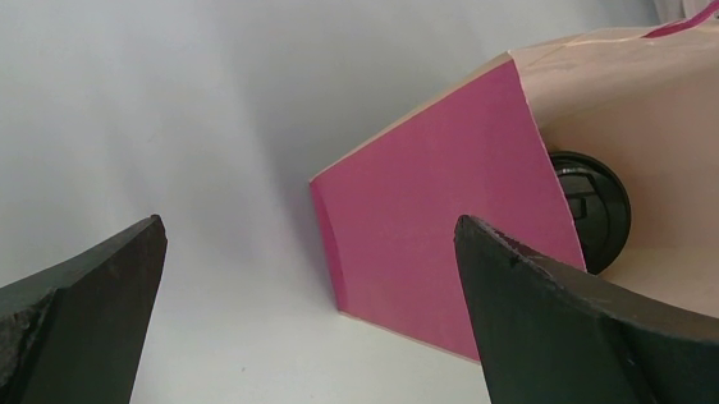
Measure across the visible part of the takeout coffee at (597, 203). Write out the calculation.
Real span ≈ 7.5 cm
Endpoints: (581, 153), (615, 258)
Span in the image = √((615 − 581)² + (258 − 153)²) = 110 px
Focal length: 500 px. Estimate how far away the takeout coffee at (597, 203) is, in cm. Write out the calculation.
Depth = focal length × real span ÷ span in the image = 500 × 7.5 ÷ 110 = 34.1 cm
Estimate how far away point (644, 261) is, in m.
0.33
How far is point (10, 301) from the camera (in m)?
0.09
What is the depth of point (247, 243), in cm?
37.9
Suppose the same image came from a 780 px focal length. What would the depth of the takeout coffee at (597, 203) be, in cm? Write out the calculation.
Depth = focal length × real span ÷ span in the image = 780 × 7.5 ÷ 110 = 53.2 cm
